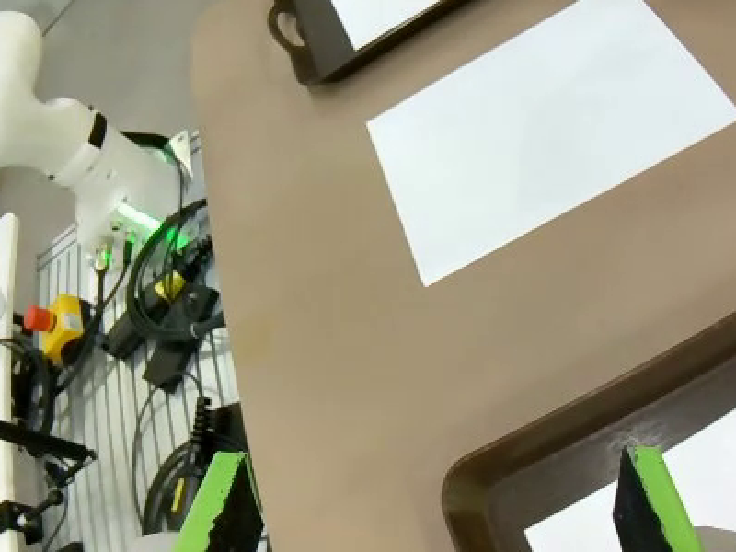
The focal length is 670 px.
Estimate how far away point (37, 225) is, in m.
2.695
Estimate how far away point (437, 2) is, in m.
0.661
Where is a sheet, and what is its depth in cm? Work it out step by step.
Pixel: (595, 96)
Endpoints: (396, 204), (682, 46)
Size in pixels = √((682 - 396)² + (204 - 46)²) = 327 px
Physical size ≈ 29.4 cm
Distance from the camera = focal length × physical size / size in pixels = 670 × 29.4 / 327 = 60.2 cm
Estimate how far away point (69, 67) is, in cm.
346.1
